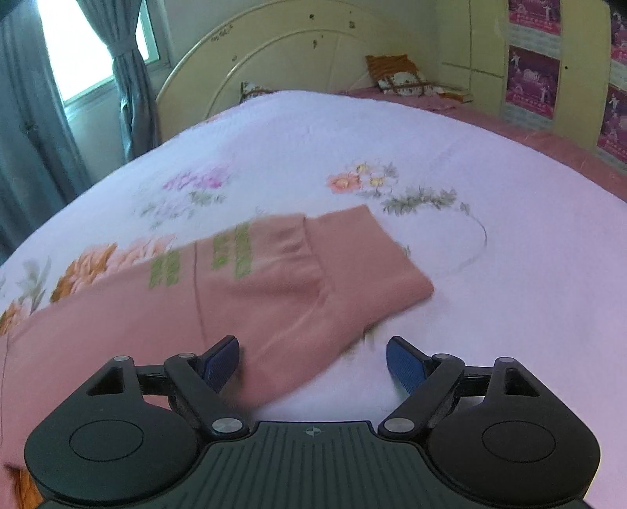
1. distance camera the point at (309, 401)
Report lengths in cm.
Approx. 12.9 cm.
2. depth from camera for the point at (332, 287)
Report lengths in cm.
Approx. 16.6 cm.
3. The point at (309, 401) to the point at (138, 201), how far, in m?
Approx. 0.314 m.
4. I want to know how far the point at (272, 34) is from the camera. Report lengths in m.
Approx. 1.027 m.
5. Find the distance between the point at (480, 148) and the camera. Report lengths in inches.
Approx. 10.9 in.
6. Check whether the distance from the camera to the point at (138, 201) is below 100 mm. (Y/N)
N.
